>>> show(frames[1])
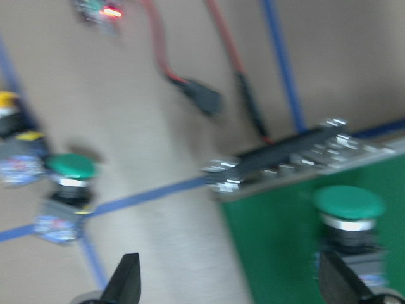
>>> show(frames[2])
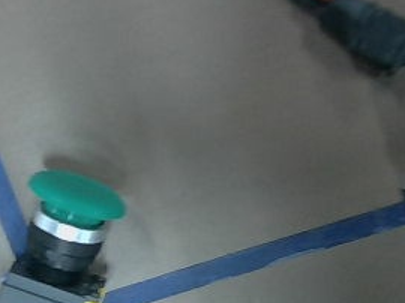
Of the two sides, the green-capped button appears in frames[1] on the right.
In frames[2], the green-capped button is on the left.
